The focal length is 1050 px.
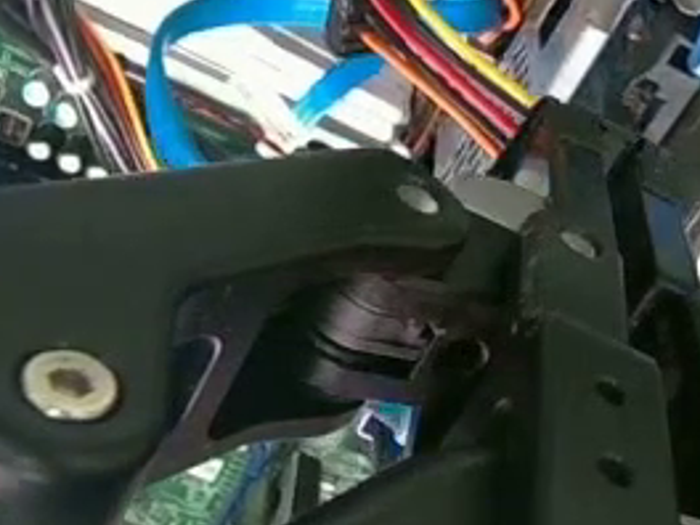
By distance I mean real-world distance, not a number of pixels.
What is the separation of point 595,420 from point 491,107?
82 mm

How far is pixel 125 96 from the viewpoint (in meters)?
0.271

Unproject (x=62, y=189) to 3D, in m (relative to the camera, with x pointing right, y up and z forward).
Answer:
(-0.024, 0.006, 0.093)

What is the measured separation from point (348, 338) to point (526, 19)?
0.129m

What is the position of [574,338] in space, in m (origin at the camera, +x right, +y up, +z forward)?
(0.021, -0.007, 0.097)

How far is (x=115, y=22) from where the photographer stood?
13.10 inches

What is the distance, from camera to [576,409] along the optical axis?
0.287ft

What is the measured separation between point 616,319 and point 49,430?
0.202ft

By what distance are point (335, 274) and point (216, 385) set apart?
0.016 meters

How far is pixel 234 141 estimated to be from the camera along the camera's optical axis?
0.289 metres

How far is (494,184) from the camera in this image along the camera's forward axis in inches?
5.36

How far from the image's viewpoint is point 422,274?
0.377ft

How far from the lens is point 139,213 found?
95mm

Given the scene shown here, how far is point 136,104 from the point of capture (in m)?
0.274

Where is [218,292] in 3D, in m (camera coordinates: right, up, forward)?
(-0.011, -0.003, 0.093)

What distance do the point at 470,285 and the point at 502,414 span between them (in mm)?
28

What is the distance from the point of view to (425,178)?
12.0 cm

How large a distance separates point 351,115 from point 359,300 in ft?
0.704
